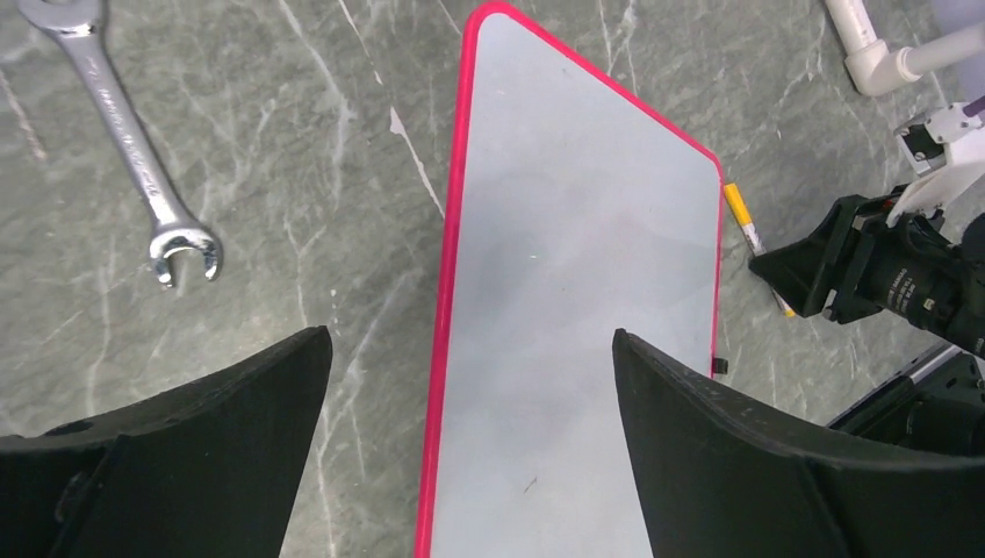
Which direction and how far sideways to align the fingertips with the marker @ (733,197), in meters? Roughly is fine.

0.23m right

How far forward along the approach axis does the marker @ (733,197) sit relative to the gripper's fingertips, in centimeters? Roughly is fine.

27cm

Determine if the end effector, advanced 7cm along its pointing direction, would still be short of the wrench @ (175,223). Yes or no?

yes

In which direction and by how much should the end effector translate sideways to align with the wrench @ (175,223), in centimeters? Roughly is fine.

21cm left

